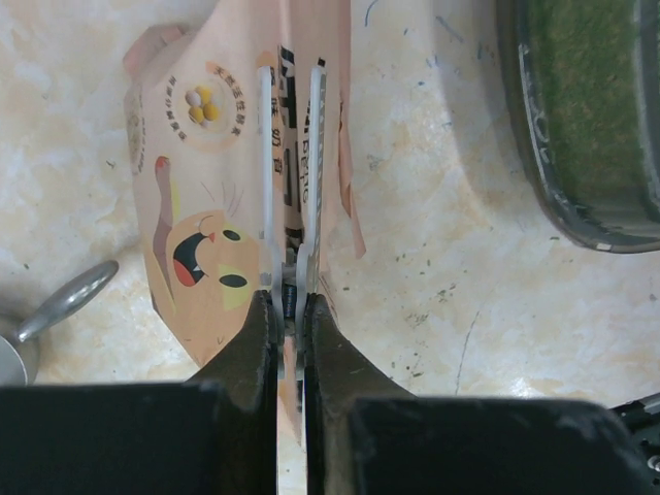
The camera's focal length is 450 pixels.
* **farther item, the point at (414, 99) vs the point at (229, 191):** The point at (414, 99)
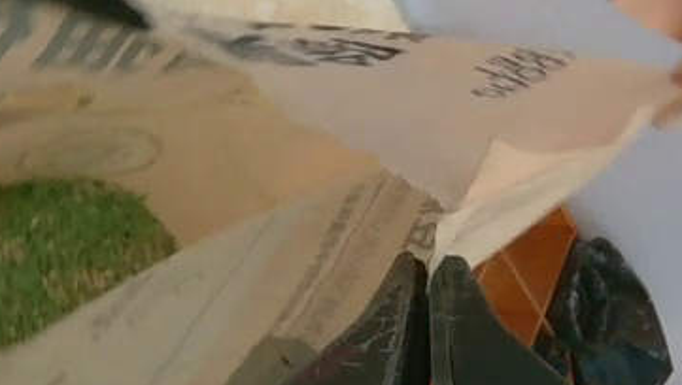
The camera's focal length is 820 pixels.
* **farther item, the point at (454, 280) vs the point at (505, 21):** The point at (505, 21)
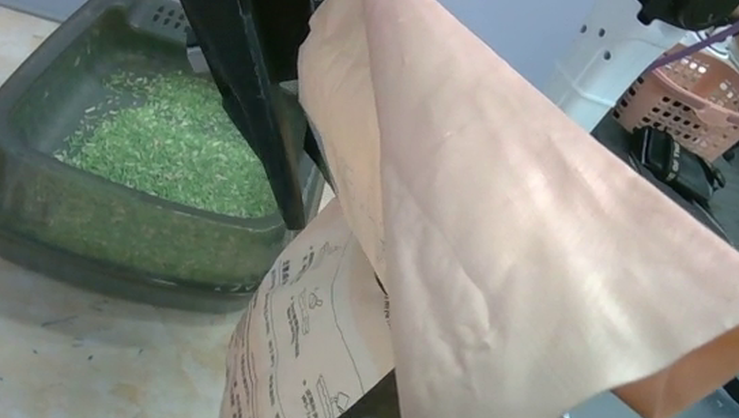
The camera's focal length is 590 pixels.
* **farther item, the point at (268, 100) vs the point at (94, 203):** The point at (94, 203)
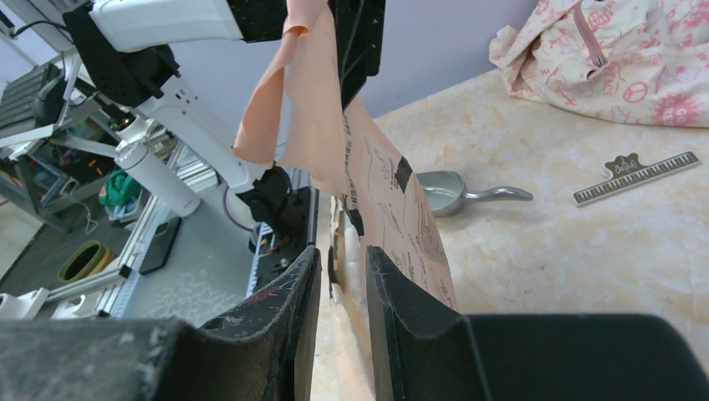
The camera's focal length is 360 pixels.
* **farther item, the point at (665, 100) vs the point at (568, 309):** The point at (665, 100)
